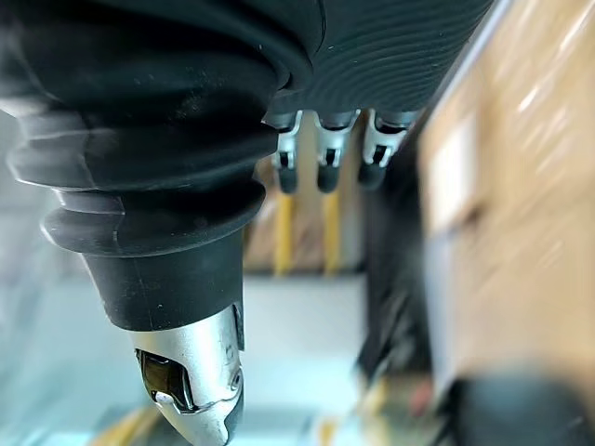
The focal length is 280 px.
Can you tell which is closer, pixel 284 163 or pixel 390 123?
pixel 390 123

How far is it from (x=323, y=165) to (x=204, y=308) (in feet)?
0.439

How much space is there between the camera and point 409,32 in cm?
6.3

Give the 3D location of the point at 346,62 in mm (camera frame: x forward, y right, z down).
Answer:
(70, 14, -43)

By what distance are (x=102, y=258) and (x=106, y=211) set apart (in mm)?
13

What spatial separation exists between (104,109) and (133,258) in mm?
32

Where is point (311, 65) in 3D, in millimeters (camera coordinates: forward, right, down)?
(66, 5, -40)

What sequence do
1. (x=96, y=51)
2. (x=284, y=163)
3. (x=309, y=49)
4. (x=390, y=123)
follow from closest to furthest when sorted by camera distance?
(x=96, y=51) < (x=309, y=49) < (x=390, y=123) < (x=284, y=163)

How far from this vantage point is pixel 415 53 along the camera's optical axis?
7.0cm

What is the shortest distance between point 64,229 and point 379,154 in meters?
0.142

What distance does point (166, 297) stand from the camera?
0.069 meters

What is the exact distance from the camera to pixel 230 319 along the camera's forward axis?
3.31 inches

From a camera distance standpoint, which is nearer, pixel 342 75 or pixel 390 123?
pixel 342 75

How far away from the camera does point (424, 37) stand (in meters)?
0.065

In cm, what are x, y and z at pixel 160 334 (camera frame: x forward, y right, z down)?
(7.6, -3.5, 2.7)

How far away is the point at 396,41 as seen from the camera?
6.5cm

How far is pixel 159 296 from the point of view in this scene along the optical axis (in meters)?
0.069

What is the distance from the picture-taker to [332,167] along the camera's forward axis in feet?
0.604

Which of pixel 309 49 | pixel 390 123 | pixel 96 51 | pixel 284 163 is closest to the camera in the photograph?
pixel 96 51

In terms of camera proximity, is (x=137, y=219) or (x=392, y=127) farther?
(x=392, y=127)

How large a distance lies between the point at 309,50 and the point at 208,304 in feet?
0.217

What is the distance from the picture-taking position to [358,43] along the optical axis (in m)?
0.064
